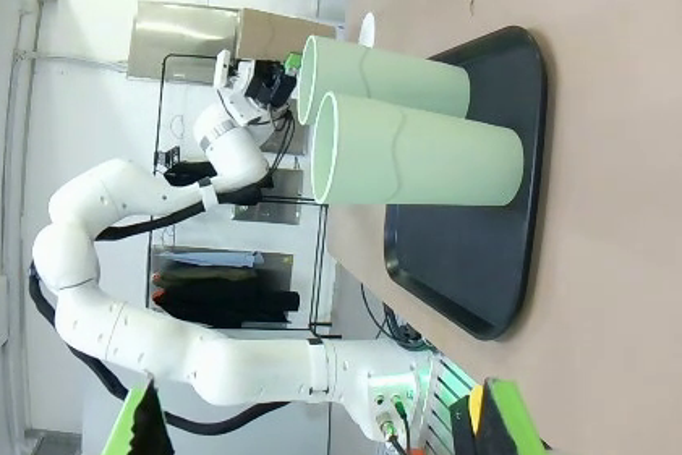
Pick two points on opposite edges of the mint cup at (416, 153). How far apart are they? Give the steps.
True size ~ 7.2 cm
Endpoints: (416, 202), (417, 108)
Apparent size = sqrt((417 - 416)**2 + (202 - 108)**2) = 94 px
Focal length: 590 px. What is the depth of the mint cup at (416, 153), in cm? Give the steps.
Depth = focal length * true size / apparent size = 590 * 7.2 / 94 = 45.2 cm
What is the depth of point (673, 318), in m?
0.278
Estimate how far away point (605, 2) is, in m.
0.344
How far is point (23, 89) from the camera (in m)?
3.805
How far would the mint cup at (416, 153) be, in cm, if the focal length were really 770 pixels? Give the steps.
Depth = focal length * true size / apparent size = 770 * 7.2 / 94 = 59.0 cm
